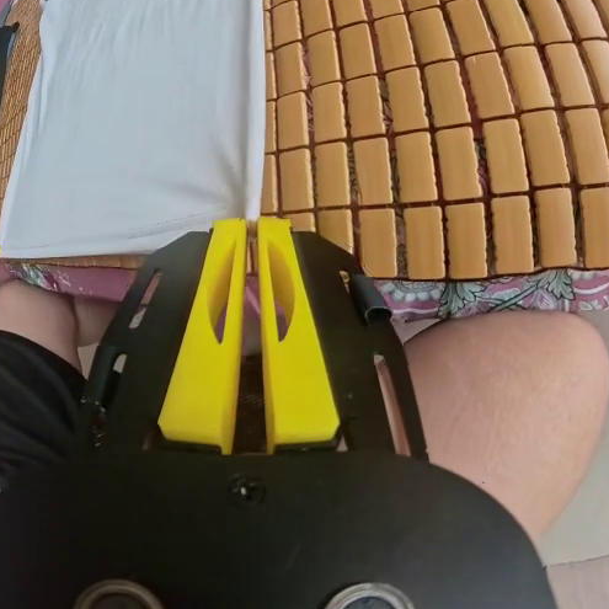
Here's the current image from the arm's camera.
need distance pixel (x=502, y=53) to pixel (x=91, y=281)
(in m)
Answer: 0.447
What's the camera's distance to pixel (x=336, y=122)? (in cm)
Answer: 19.7
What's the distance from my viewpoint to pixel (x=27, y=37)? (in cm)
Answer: 44.6
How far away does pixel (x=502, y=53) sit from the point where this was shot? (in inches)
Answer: 5.9
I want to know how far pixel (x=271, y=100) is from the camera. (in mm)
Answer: 213
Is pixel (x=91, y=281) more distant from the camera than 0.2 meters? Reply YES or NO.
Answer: YES
